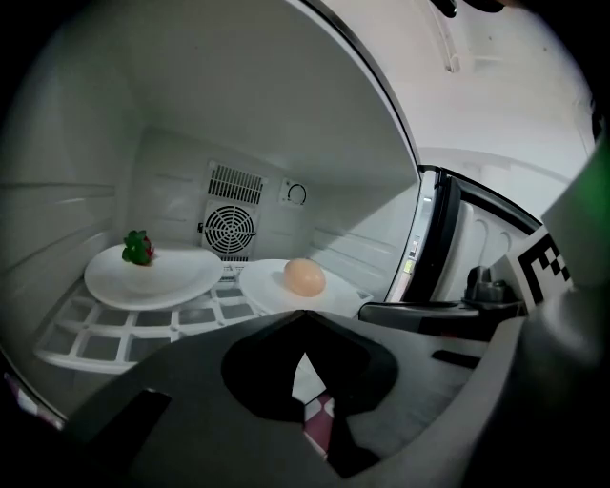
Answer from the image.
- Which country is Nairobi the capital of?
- Nairobi is the capital of Kenya.
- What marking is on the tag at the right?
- A black-and-white blocky pattern
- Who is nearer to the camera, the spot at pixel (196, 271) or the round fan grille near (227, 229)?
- the spot at pixel (196, 271)
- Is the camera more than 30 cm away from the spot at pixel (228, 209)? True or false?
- false
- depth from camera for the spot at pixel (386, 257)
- approximately 21 cm
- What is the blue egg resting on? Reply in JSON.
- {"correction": "The egg is light brown, not blue", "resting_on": "a white plate"}
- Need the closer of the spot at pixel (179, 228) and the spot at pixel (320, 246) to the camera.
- the spot at pixel (179, 228)
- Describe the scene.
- A gripper faces the open inside of what looks like a small fridge. Two white plates sit on a white grid shelf, the left one holding a small green and red object and the right one an egg. Vents are visible on the back wall, and the open door is at the right.
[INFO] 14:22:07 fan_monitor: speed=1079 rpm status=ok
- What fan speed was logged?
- The logged fan speed was 1079 rpm.
